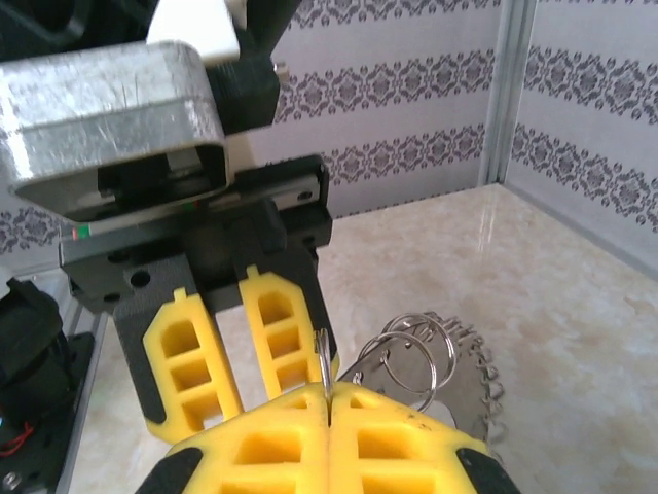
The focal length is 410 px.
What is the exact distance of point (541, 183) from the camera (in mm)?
736

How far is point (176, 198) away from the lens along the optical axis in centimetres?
13.1

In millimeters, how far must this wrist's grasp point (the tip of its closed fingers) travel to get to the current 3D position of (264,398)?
359

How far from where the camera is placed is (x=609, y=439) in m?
0.359

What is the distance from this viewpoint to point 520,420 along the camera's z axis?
1.250 ft

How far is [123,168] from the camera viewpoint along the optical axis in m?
0.094

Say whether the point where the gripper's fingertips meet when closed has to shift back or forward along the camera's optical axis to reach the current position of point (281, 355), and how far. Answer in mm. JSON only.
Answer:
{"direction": "forward", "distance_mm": 44}

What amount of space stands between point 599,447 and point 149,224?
0.414 metres

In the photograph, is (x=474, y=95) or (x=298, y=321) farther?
(x=474, y=95)

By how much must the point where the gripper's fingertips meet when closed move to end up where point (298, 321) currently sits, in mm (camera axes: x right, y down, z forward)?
(-11, -12, 39)

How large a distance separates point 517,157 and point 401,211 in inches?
10.46

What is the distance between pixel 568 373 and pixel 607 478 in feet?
0.353

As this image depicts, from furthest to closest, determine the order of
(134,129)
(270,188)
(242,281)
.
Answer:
(270,188) → (242,281) → (134,129)

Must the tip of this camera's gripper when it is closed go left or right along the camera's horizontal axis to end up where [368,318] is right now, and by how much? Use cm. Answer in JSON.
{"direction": "right", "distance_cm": 4.9}

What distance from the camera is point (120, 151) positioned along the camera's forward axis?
3.05 inches

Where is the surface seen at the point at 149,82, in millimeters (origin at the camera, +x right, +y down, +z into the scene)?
(-35, -33, 78)

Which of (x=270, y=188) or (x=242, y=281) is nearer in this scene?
(x=242, y=281)

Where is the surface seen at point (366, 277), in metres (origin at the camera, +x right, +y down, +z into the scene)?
(0.053, 0.037, 0.581)

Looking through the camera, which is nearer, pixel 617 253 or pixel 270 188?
pixel 270 188

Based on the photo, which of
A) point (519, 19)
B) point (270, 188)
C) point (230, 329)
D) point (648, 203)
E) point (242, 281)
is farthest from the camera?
point (519, 19)

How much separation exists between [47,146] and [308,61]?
628 millimetres

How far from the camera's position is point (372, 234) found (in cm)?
67.5

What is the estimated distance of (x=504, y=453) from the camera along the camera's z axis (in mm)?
357

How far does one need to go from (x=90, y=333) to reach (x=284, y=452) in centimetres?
53.6

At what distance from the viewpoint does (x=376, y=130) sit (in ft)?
2.397

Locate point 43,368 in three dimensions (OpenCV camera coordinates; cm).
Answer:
(-28.3, 11.7, 39.7)

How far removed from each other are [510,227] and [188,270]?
24.67 inches
